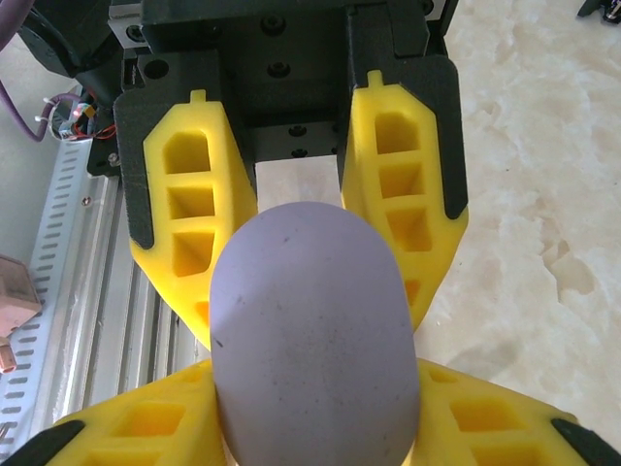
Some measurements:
distance from camera to the surface at (x=557, y=28)? A rough figure will do. Say it as you would aloud.
Fourteen inches
What's the z-distance of the surface at (x=274, y=131) from the camera? A rough figure will do. Say it as you would aloud.
Five inches
whether the surface at (x=1, y=168) is farther from the viewer than the surface at (x=401, y=192)
Yes or no?
Yes
Compute the depth of the surface at (x=282, y=250) in camera coordinates. A rough figure will do. Say it as you would aloud.
Three inches
I need to know which is nearer the camera, the surface at (x=547, y=186) or the surface at (x=188, y=402).
The surface at (x=188, y=402)
What distance separates the surface at (x=401, y=192) from the surface at (x=547, y=186)? A rough figure will do. Say it as you would aloud.
Ten inches
